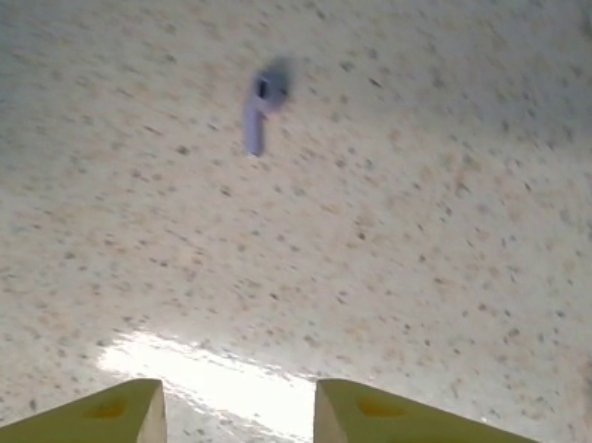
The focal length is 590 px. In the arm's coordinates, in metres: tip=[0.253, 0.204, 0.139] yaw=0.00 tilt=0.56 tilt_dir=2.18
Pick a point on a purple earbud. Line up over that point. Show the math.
Purple earbud: at (268, 86)
Spot straight below the gripper: (357, 281)
Gap right in the image ≈ -0.028 m
Gap up in the image ≈ 0.070 m
Image right, in the arm's axes = (cos(yaw), sin(yaw)) = (cos(0.00), sin(0.00)) = (1.000, 0.000)
Image up, in the arm's axes = (-sin(yaw), cos(yaw)) = (0.000, 1.000)
Move = gap right · image right + gap up · image up = -0.028 · (1.000, 0.000) + 0.070 · (0.000, 1.000) = (-0.028, 0.070) m
Goal = tip + move = (0.253, 0.204) + (-0.028, 0.070) = (0.225, 0.274) m
Distance to move = √((-0.028)² + 0.070²) = 0.075 m
Lined up to begin with (within 0.02 m)? 0.075 ≥ 0.02, so no
